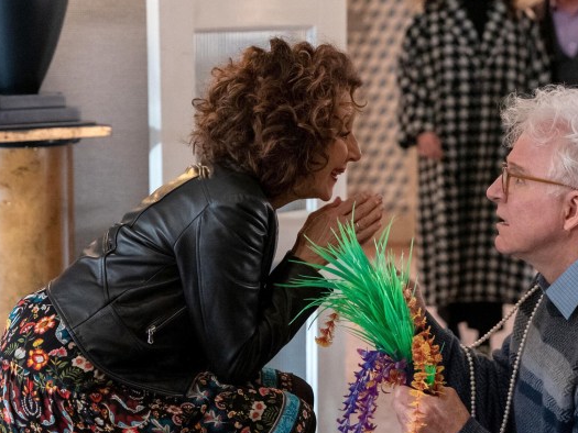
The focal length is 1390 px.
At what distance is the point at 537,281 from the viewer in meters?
2.34

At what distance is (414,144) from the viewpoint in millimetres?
4898

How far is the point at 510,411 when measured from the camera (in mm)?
2436

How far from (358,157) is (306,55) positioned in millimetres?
234

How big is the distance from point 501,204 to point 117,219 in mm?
1820

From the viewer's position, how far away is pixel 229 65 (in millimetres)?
2702

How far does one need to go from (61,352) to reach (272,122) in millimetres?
587

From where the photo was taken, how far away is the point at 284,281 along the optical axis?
2661 mm

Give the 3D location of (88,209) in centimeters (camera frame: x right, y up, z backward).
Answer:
(-55, 2, -384)

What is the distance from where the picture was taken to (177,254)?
2577 mm

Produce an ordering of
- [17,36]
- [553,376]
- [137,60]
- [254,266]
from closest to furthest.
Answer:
[553,376], [254,266], [17,36], [137,60]

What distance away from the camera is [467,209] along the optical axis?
4834 millimetres

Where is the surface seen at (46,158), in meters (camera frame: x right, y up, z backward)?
(-0.58, 0.14, -3.36)

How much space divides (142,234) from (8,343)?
0.35m

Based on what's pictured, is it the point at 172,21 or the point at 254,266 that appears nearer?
the point at 254,266

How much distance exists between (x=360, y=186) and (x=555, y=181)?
18.9ft

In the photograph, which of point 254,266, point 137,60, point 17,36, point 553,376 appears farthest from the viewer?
point 137,60

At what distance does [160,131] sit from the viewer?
363cm

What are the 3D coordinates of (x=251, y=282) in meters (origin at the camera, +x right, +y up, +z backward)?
(-0.07, -0.12, -2.56)

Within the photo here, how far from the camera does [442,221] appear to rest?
15.8ft

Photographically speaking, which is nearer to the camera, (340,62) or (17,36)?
(340,62)

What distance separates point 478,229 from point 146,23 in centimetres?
159

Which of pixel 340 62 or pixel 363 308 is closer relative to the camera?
pixel 363 308
